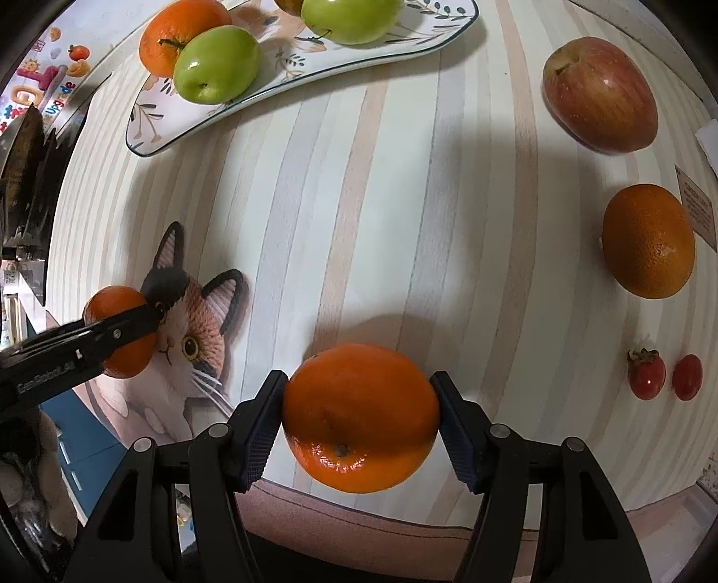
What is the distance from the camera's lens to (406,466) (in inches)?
3.19

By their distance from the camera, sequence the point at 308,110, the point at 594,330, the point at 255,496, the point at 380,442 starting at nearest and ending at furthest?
the point at 380,442
the point at 594,330
the point at 308,110
the point at 255,496

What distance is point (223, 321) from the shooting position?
15.2 centimetres

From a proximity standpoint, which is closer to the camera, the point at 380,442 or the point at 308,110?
the point at 380,442

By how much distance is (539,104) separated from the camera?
0.344ft

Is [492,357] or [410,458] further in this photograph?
[492,357]

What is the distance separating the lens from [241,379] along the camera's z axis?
15.2cm

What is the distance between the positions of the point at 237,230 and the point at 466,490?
20.4 centimetres

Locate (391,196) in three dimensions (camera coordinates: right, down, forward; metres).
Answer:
(0.017, -0.053, 0.128)

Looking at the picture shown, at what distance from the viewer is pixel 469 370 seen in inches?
4.92

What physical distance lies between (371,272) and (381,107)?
9.5 cm

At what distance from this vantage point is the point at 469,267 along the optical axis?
0.123m

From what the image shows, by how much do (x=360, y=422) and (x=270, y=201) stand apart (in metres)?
0.123

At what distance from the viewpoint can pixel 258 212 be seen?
0.144 meters

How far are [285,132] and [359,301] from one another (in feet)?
0.360

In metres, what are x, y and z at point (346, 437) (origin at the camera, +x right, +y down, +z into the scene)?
(-0.003, 0.041, 0.079)

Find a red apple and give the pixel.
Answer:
[599,93]

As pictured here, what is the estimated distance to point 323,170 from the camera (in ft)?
0.442
